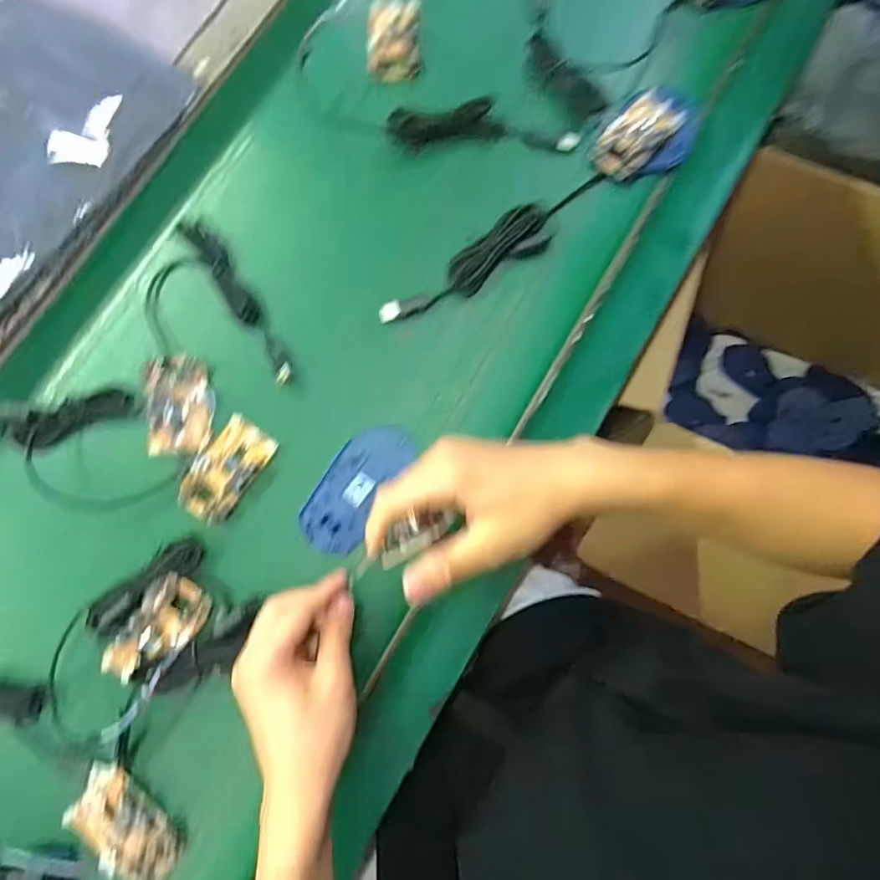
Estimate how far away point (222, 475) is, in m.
0.414
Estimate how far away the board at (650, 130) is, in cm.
47.1
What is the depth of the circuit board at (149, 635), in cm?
39.1
